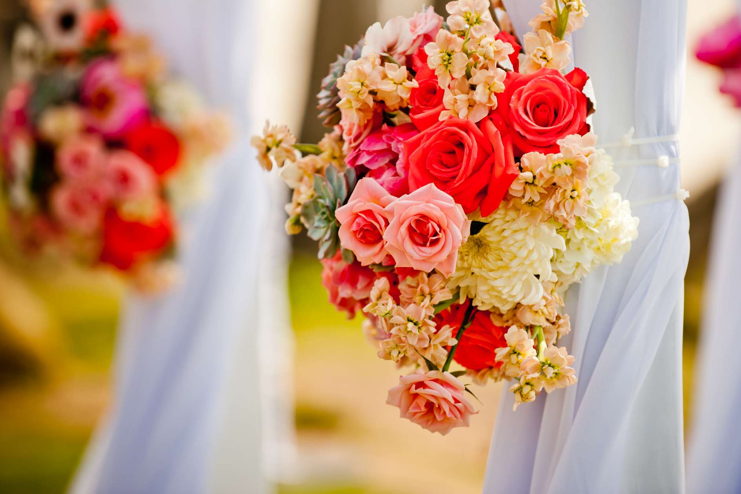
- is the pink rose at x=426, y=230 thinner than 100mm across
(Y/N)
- Y
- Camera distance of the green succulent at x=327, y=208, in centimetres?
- about 59.9cm
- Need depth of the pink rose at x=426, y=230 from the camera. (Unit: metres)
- about 0.517m
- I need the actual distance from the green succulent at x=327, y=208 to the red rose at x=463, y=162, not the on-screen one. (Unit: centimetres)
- about 12.5cm
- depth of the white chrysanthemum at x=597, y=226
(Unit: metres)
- about 0.585m
